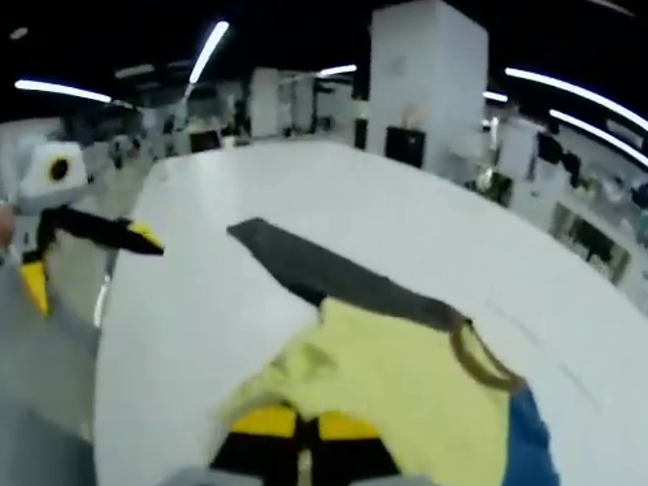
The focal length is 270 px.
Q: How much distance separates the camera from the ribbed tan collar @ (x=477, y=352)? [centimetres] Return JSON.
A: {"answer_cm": 28.7}
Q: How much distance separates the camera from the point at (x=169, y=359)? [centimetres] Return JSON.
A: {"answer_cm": 25.6}
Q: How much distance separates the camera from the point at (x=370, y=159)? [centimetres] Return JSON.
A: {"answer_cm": 138.6}
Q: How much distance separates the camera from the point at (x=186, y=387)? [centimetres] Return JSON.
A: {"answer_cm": 22.8}
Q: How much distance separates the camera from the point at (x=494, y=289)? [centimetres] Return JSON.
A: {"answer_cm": 42.9}
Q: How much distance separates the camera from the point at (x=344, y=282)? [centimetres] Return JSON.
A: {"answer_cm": 40.8}
